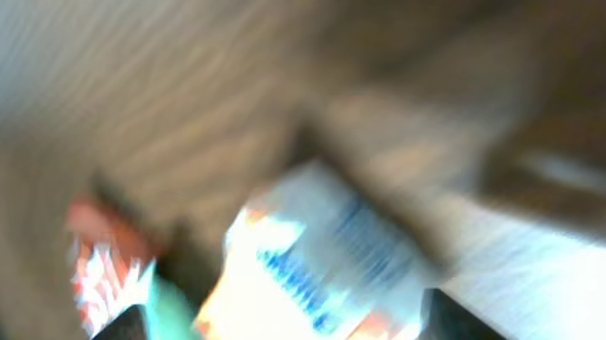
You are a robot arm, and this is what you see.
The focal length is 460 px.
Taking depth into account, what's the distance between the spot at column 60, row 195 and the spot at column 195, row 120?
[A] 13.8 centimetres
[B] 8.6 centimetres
A
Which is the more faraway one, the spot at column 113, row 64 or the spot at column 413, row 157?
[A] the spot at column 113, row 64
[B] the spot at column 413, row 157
A
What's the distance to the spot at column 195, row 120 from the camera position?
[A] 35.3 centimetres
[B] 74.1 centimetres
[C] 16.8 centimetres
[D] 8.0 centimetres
C
